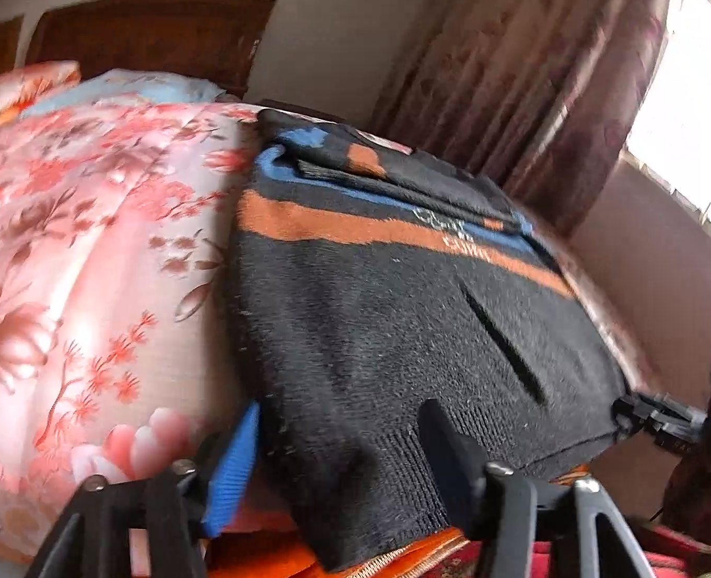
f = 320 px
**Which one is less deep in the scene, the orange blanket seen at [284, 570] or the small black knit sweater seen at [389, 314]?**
Should be the orange blanket.

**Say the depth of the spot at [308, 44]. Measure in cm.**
Close to 139.6 centimeters.

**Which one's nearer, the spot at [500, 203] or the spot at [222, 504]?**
The spot at [222, 504] is the nearer one.

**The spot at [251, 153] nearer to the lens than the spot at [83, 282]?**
nope

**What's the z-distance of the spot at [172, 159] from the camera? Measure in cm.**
24.3 centimeters, roughly.

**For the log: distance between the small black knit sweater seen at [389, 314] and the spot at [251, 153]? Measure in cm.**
Best guess: 24.6 centimeters.

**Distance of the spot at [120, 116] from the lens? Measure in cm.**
Roughly 28.5 centimeters from the viewpoint.

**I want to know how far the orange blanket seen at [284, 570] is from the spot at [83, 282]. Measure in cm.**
Around 17.3 centimeters.

